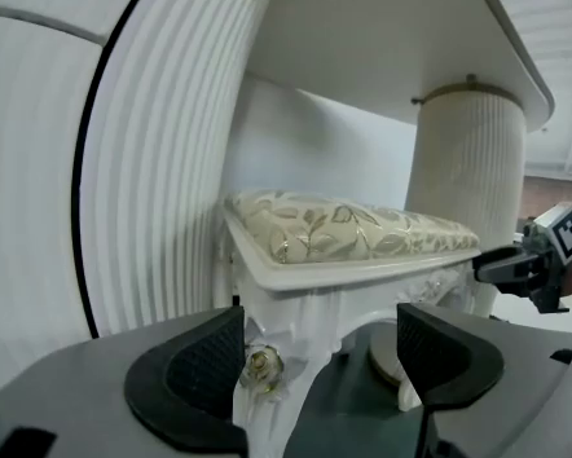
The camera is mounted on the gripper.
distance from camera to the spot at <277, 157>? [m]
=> 0.561 m
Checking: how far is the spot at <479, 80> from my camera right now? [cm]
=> 21.1 cm
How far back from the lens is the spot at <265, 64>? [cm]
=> 40.8 cm
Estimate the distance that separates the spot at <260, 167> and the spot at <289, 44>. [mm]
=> 325 mm
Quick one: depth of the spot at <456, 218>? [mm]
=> 290 mm
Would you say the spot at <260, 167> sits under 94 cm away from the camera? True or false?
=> true
